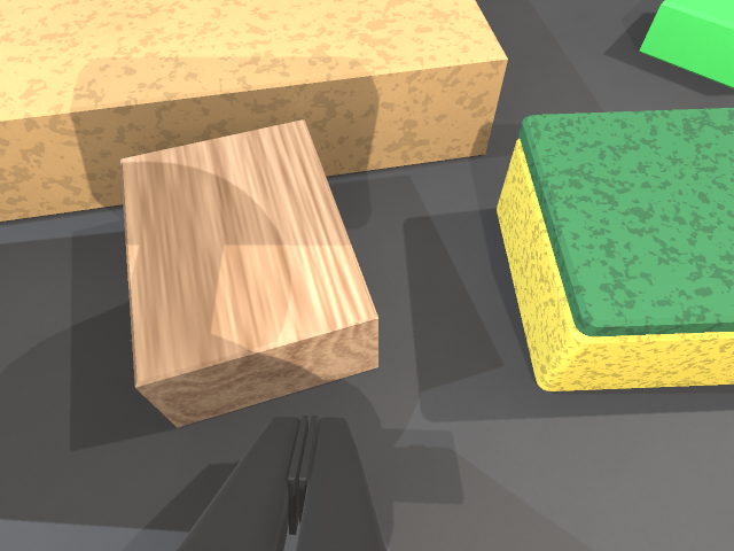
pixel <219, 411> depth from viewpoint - 12.3 centimeters
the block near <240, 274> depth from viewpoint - 11.5 centimeters
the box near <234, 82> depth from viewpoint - 13.8 centimeters
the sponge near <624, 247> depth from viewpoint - 10.7 centimeters
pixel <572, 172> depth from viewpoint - 11.9 centimeters
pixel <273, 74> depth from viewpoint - 14.0 centimeters
